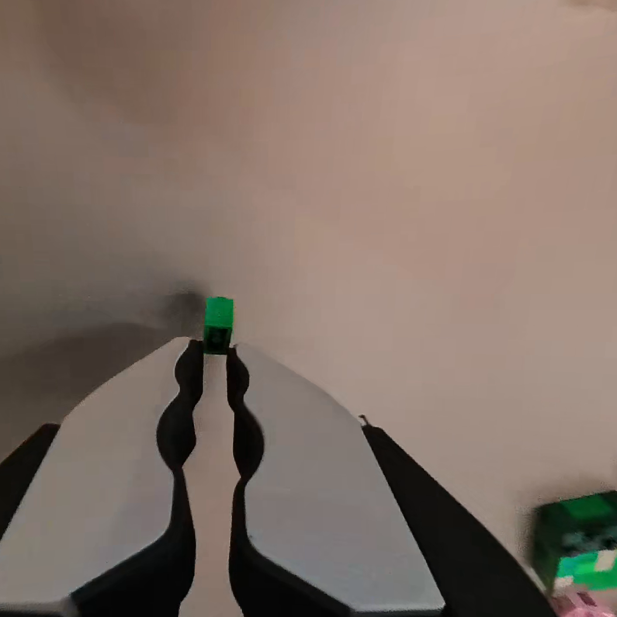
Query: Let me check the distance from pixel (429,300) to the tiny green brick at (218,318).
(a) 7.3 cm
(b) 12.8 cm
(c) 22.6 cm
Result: (a)
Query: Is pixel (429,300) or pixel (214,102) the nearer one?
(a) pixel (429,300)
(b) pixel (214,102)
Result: (b)
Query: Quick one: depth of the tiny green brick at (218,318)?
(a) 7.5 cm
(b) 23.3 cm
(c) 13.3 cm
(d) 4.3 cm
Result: (c)
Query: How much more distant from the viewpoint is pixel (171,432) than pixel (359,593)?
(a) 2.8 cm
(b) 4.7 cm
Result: (a)
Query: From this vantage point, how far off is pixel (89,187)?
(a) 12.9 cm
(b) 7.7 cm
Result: (a)
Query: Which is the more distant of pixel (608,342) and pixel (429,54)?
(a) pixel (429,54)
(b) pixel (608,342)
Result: (b)
